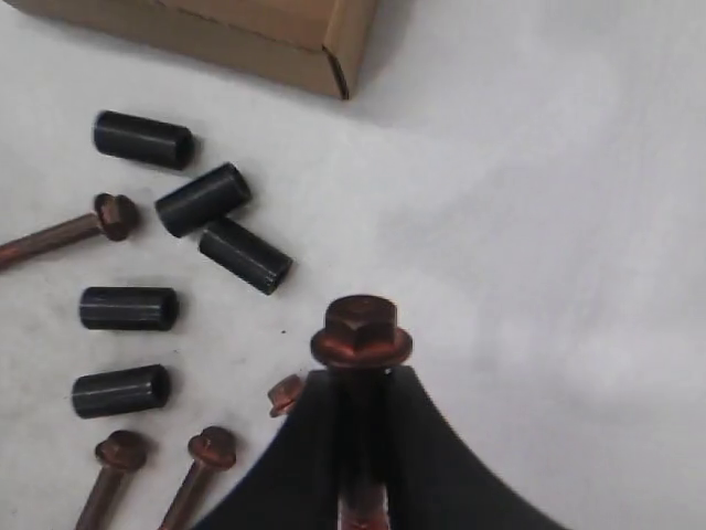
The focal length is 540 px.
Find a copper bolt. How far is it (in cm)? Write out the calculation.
Location: (285, 392)
Edge pixels: (270, 410), (301, 379)
Span in the image = sqrt((301 - 270)^2 + (410 - 379)^2) = 44 px
Physical span ≈ 1.5 cm
Distance = focal length * physical span / span in the image = 540 * 1.5 / 44 = 18.4 cm
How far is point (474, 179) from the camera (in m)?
0.172
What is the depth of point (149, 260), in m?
0.183
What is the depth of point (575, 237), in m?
0.173
